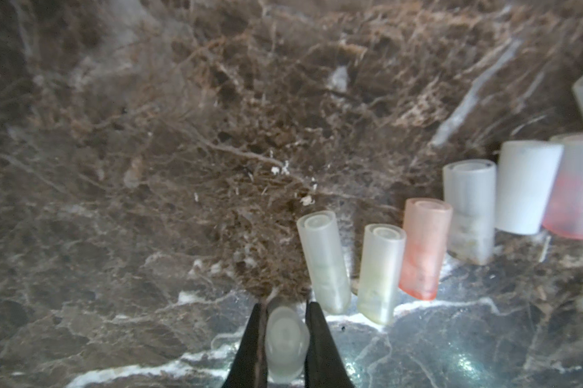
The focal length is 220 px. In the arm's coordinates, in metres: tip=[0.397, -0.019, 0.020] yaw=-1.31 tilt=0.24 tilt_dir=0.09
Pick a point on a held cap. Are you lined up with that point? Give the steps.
Held cap: pixel (285, 345)
Spot straight below the gripper: (284, 301)
Error right in the image ~ -0.001 m
Error up in the image ~ 0.011 m (measured parallel to the ground, though from here the point appears below the landing spot)
Image right, in the arm's axes = (cos(yaw), sin(yaw)) = (cos(-1.31), sin(-1.31)) = (0.258, -0.966)
Image up, in the arm's axes = (-sin(yaw), cos(yaw)) = (0.966, 0.258)
Move = error right * image right + error up * image up = -0.001 * (0.258, -0.966) + 0.011 * (0.966, 0.258) = (0.010, 0.004) m
Goal = tip + move = (0.397, -0.019) + (0.010, 0.004) = (0.407, -0.015) m
Length of the move = sqrt(0.010**2 + 0.004**2) = 0.011 m
Lined up (within 0.02 m)? 0.011 < 0.02, so yes
